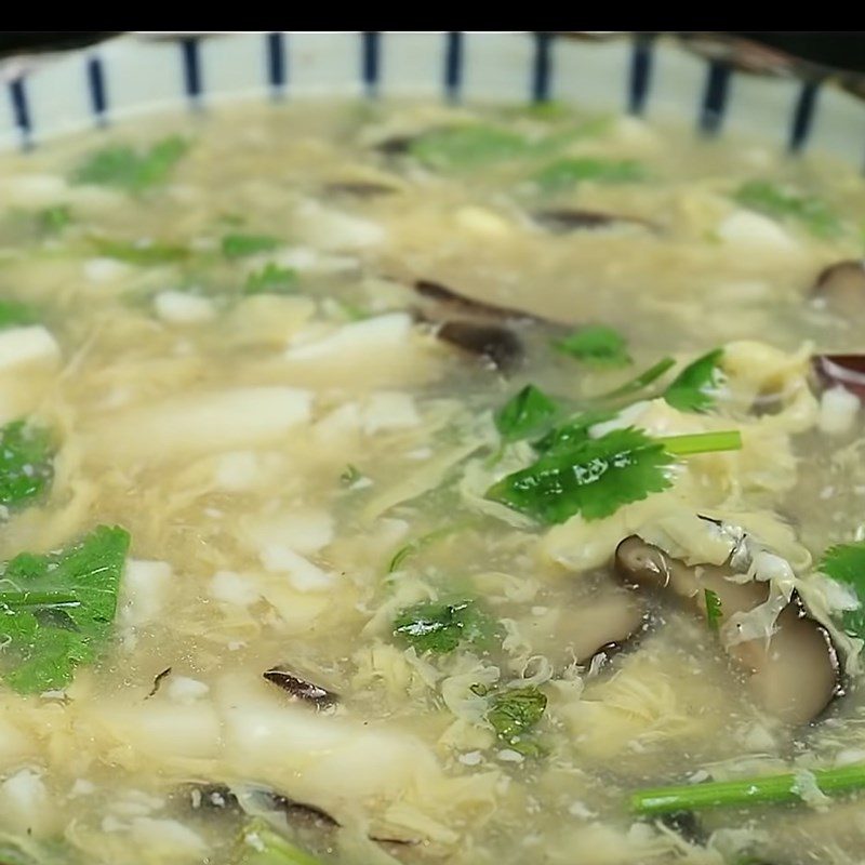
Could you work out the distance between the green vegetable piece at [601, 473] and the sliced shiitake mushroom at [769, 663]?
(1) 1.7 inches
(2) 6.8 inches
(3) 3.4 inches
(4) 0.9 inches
(1)
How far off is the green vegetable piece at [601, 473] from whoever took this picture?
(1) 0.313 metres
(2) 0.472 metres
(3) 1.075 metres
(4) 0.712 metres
(1)
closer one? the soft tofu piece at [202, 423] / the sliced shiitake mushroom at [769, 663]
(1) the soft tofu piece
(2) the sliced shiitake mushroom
(2)
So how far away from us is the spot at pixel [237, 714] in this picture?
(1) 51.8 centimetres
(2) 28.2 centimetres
(2)
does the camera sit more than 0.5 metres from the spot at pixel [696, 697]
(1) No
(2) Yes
(1)
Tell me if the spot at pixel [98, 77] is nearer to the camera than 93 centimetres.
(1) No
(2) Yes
(2)
